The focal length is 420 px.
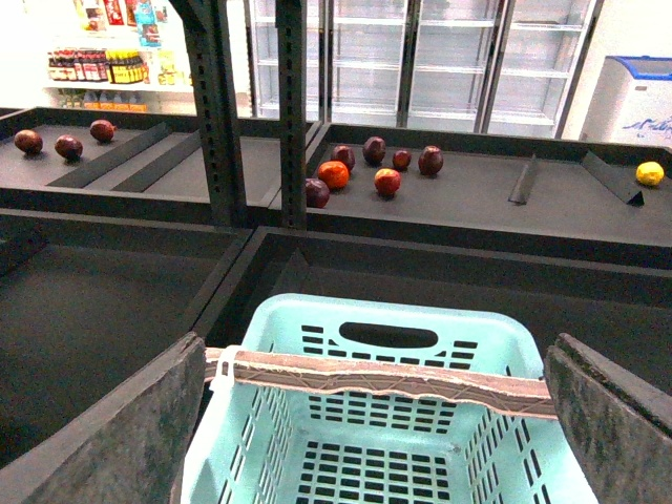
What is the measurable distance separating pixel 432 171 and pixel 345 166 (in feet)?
0.976

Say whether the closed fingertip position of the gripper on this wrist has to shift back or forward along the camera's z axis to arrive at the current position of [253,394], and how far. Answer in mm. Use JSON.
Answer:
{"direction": "forward", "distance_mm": 296}

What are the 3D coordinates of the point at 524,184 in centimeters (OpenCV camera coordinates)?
(58.5, -22.5, 129.0)

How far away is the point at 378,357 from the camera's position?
1.615 ft

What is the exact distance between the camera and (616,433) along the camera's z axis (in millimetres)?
77

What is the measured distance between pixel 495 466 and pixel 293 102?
62.3 cm

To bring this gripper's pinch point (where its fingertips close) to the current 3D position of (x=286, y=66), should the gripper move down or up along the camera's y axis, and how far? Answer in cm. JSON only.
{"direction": "up", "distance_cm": 34.1}

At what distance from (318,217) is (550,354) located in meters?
0.859

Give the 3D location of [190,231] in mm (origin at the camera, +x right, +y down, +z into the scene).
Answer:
(-303, -53, 876)

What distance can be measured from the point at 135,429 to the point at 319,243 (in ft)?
2.544

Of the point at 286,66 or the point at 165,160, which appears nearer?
the point at 286,66

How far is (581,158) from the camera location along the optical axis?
147.6 centimetres

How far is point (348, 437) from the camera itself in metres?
0.534

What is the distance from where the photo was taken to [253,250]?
0.799 meters

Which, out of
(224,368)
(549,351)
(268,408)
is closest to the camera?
(549,351)

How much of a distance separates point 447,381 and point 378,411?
23.9cm

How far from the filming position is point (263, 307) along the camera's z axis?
1.509ft

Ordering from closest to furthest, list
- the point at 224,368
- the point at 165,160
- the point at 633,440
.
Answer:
the point at 633,440 → the point at 224,368 → the point at 165,160

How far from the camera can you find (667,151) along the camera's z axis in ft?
4.520

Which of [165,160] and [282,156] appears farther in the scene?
[165,160]

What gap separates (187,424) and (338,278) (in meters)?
0.751

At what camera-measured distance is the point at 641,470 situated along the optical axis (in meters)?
0.073

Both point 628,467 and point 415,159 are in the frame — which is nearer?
point 628,467

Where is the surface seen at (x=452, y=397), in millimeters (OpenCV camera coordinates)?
(89, 107, 320)

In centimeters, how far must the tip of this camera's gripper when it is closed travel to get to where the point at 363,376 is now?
22.3

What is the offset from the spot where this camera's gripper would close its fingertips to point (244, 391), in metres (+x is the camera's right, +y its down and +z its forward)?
(-0.090, 0.097, 0.269)

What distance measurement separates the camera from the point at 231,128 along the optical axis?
818 mm
